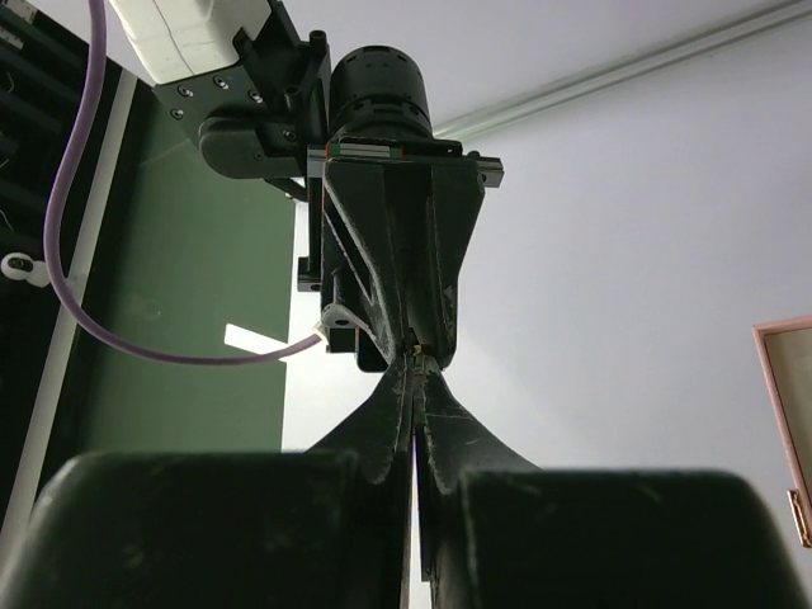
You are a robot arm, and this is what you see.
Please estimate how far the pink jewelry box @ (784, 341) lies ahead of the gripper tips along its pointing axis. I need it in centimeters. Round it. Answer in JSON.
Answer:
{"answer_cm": 10}
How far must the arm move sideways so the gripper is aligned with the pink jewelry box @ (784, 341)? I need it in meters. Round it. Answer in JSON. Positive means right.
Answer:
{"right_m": 0.23}
